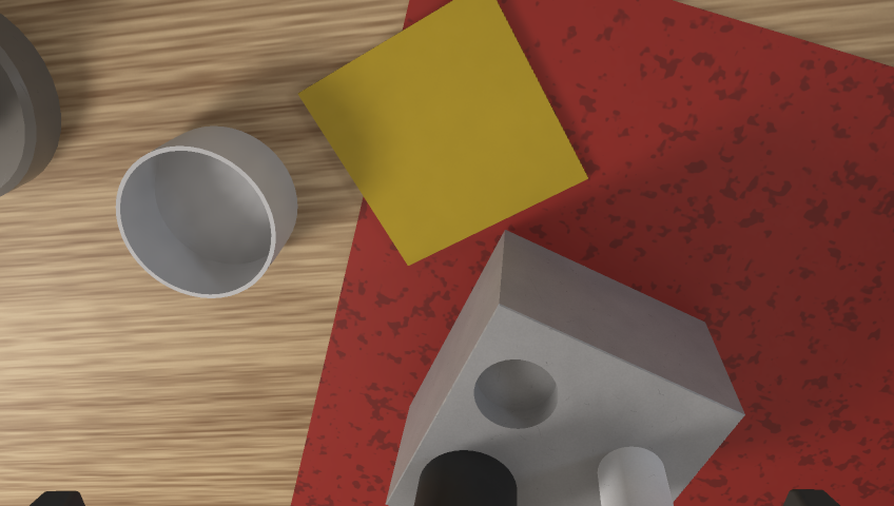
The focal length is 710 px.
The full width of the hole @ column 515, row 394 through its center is 3.2 cm.
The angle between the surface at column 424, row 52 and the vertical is 90°.
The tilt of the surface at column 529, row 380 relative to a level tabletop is 0°.
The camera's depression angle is 64°.
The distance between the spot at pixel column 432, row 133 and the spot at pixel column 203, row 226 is 11.7 cm.
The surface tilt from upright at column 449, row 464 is 0°.
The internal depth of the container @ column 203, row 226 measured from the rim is 2.9 cm.
